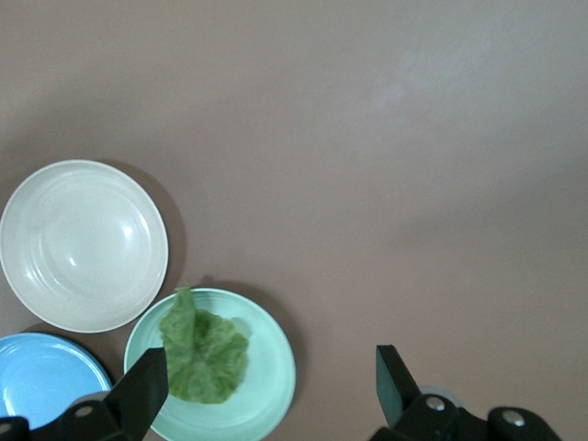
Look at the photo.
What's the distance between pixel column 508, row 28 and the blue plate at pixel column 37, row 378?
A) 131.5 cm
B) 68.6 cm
B
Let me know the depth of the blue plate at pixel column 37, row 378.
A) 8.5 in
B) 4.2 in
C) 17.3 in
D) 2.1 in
C
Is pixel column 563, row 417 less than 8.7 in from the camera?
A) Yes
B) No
B
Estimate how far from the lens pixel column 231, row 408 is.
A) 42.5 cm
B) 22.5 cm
A
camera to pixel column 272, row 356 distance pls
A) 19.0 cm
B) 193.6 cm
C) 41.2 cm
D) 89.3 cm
C
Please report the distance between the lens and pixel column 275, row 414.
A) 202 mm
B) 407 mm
B
